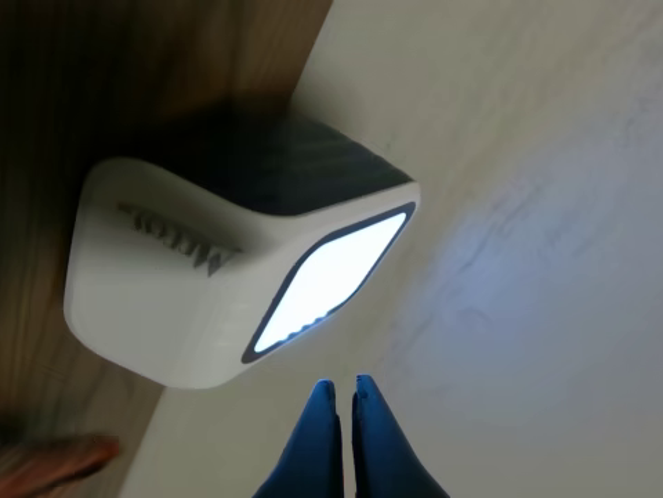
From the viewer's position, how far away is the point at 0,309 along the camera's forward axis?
0.133m

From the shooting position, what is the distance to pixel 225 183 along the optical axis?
134 millimetres

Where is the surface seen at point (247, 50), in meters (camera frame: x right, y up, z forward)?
(-0.033, 0.077, 0.174)

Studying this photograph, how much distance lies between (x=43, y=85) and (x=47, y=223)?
4.5cm

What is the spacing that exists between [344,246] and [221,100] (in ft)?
0.252

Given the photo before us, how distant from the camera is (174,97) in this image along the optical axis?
14.8 centimetres

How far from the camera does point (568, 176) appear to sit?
0.222m

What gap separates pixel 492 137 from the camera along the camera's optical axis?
226 mm

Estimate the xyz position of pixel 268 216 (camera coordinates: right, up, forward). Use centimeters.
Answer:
(-1.8, 0.9, 12.7)

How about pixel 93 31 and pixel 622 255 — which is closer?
pixel 93 31

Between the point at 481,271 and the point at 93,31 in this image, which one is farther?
the point at 481,271

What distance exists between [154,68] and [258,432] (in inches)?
14.07

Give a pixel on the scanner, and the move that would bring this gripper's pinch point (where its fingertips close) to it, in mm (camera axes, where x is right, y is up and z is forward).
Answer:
[216, 263], offset (-32, 30, 28)

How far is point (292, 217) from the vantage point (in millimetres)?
131

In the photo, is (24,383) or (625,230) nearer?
(24,383)

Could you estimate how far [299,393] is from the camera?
367 millimetres

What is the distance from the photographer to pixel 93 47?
105mm

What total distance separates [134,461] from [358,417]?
0.541 m
